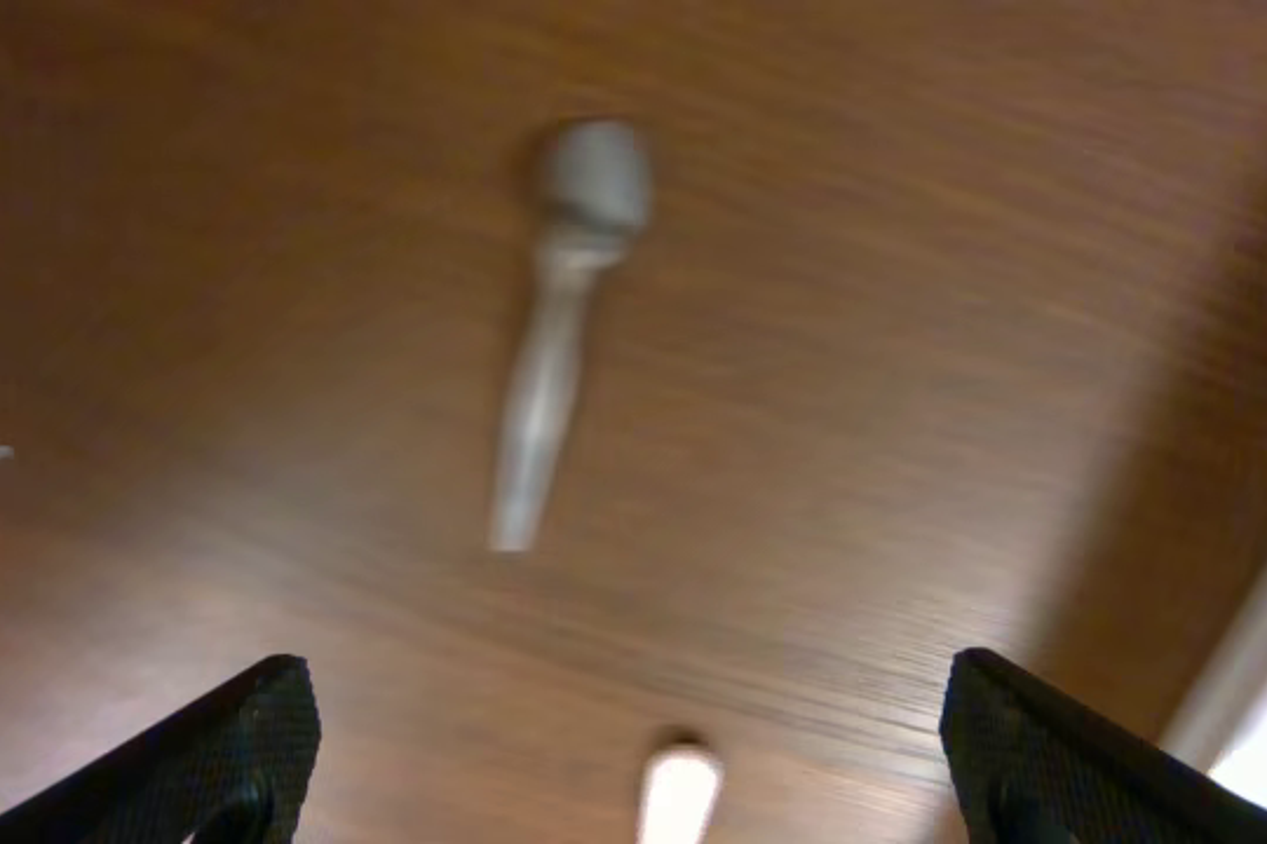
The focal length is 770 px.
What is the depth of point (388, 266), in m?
0.23
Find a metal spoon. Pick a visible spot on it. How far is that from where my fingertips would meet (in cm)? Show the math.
Where the fingertips would meet: pixel (628, 693), depth ≈ 9.5 cm
Metal spoon: pixel (599, 165), depth ≈ 21.7 cm
Forward = object depth − fingertip depth = 21.7 − 9.5 = 12.2 cm
Right of the fingertips ≈ -0.9 cm
Down from the fingertips ≈ -10.8 cm
Total distance = √(forward² + right² + down²) = √(12.2² + (-0.9)² + (-10.8)²) = 16.3 cm
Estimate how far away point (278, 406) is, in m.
0.25
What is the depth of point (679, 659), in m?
0.27
